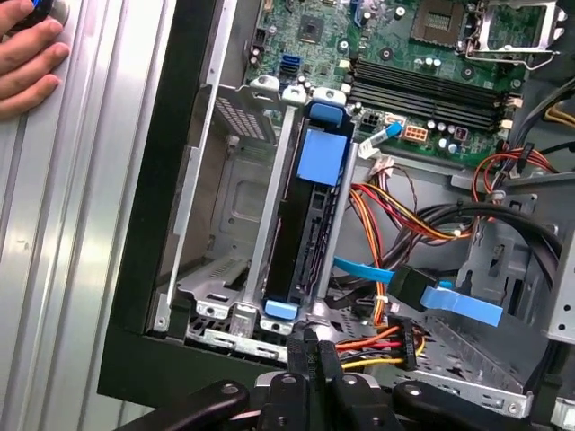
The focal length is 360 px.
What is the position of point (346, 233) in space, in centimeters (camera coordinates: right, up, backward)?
(5.6, -1.3, -34.1)

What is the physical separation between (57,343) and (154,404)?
0.251 m

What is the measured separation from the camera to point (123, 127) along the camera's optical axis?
1.147 feet

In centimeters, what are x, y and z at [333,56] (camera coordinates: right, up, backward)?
(4.2, 14.9, -32.2)

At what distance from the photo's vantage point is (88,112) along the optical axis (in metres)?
0.350

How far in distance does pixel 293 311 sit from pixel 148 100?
0.892 ft

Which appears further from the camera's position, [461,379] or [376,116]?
[376,116]

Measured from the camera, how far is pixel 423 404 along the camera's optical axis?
9.9 centimetres

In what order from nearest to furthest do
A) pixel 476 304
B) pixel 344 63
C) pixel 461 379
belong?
pixel 476 304 < pixel 461 379 < pixel 344 63

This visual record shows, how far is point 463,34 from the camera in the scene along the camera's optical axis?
31.6cm

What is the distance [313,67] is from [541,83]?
0.697 feet

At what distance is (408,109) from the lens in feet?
1.035

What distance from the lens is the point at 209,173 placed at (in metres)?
0.293

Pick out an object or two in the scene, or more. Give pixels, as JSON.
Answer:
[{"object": "flat blue cable", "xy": [449, 301]}]

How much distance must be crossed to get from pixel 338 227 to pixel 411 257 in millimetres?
171

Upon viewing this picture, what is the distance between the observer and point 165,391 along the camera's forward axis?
17.6 cm

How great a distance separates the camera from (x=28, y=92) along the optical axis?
0.336 meters

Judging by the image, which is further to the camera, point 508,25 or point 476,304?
point 508,25
